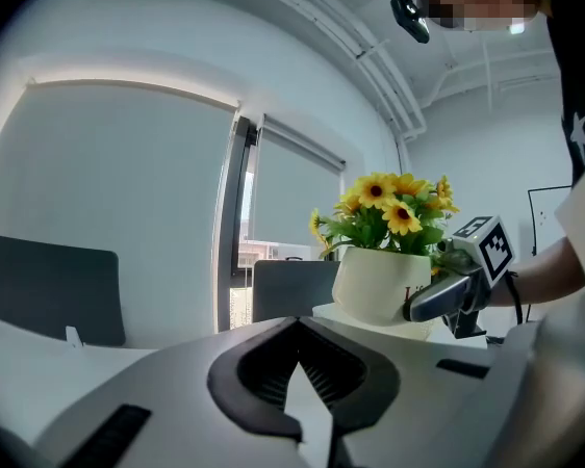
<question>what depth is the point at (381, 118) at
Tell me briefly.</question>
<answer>The depth of the point at (381, 118) is 152.9 centimeters.</answer>
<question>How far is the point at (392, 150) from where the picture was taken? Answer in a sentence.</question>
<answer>Seen from the camera, the point at (392, 150) lies at a depth of 157.9 centimeters.</answer>
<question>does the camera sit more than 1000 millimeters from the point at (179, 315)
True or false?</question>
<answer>false</answer>
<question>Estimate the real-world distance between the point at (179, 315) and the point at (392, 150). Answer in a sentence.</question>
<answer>The segment joining the point at (179, 315) and the point at (392, 150) has a length of 235.0 centimeters.</answer>
